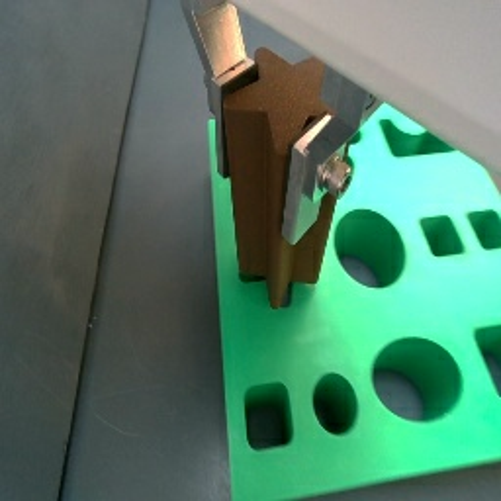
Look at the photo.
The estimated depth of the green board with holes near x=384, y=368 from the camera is 231 mm.
